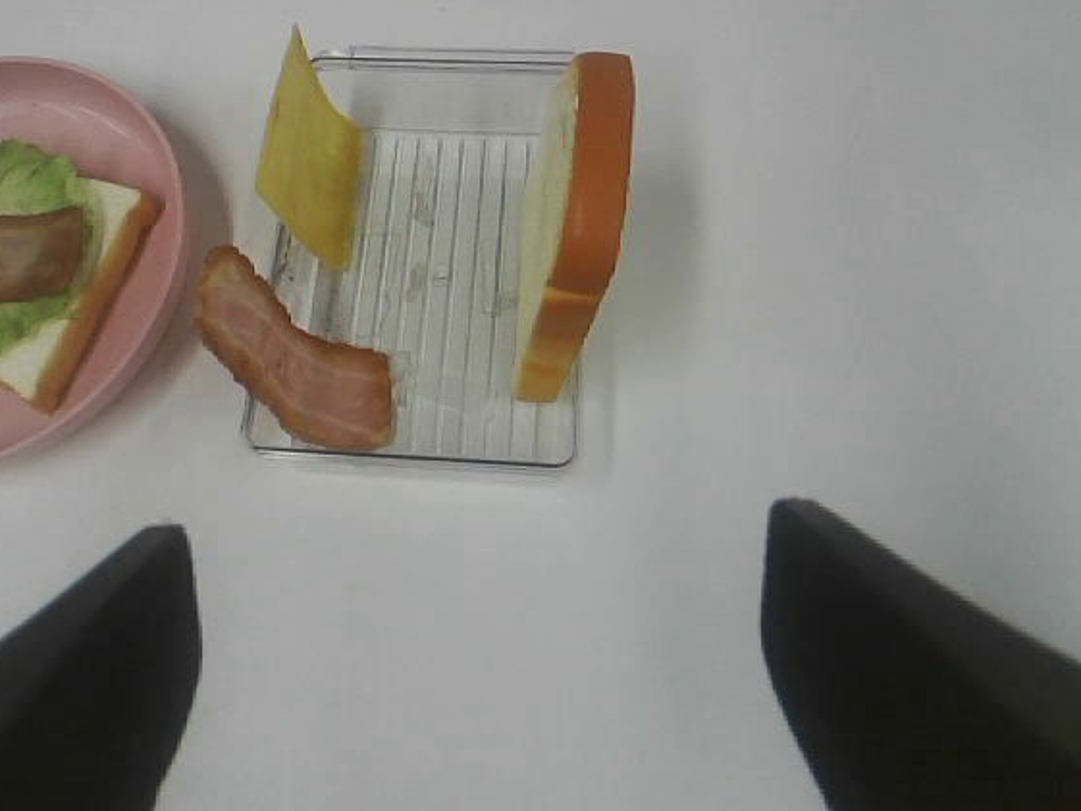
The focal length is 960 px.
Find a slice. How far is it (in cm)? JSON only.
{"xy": [582, 166], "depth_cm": 31.1}
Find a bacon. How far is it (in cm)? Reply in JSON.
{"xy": [324, 388], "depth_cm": 41.0}
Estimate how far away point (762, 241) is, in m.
0.45
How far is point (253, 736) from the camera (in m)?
0.38
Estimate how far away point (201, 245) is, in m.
0.47
